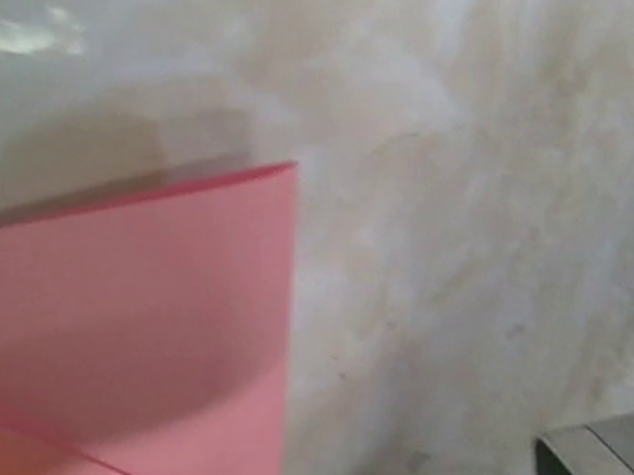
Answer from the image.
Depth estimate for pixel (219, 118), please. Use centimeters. 10.3
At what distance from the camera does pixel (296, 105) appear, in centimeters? 11.6
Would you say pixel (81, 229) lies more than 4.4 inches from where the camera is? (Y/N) N
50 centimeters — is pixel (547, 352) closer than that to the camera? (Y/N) Y
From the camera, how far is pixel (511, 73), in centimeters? 17.5
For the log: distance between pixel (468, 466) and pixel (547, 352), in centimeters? 5.2
